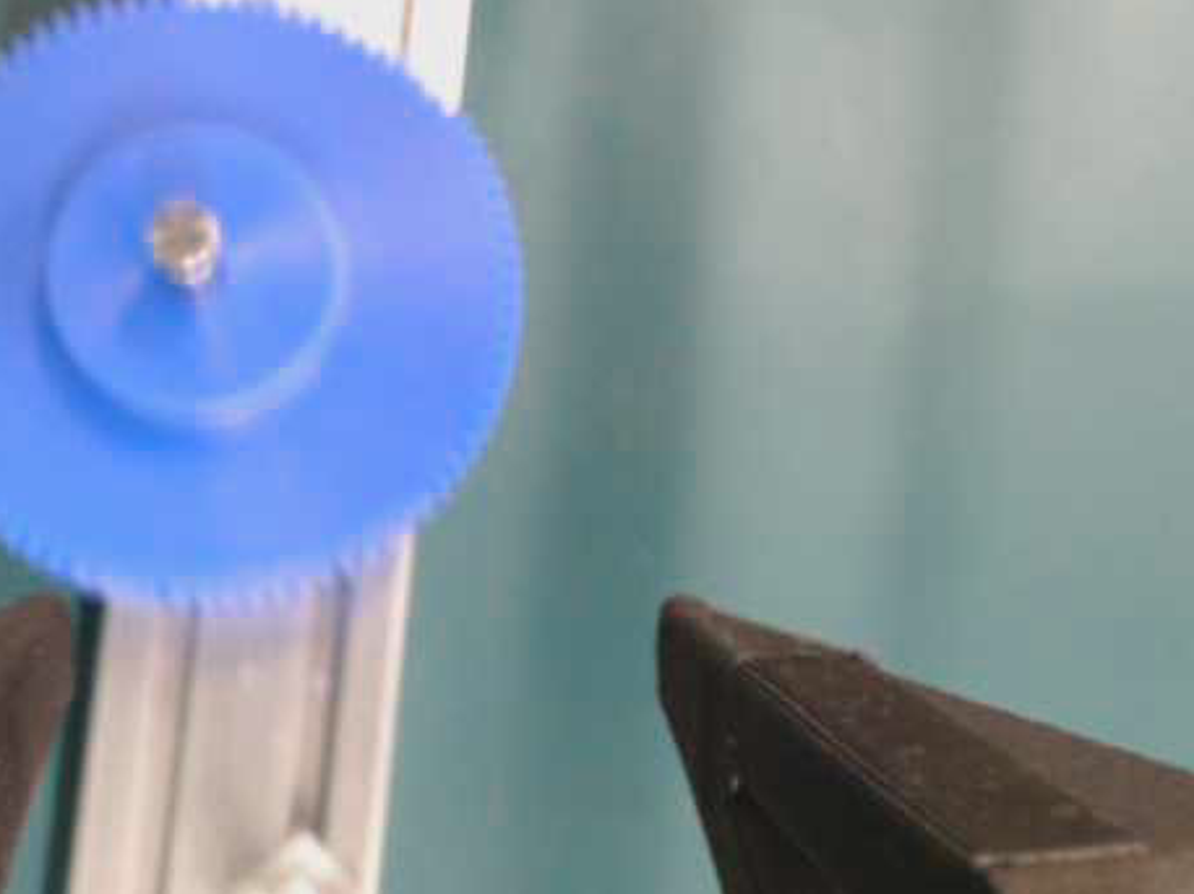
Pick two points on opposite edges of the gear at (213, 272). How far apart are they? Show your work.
True span: about 11.4 cm
Endpoints: (61, 577), (333, 34)
Span in the image = sqrt((333 - 61)^2 + (577 - 34)^2) = 607 px
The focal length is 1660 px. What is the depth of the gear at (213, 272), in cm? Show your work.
Depth = focal length * true span / span in the image = 1660 * 11.4 / 607 = 31.2 cm
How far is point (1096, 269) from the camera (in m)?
0.377
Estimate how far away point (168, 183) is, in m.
0.297
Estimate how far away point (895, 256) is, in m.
0.378
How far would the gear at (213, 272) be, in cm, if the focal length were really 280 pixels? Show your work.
Depth = focal length * true span / span in the image = 280 * 11.4 / 607 = 5.3 cm
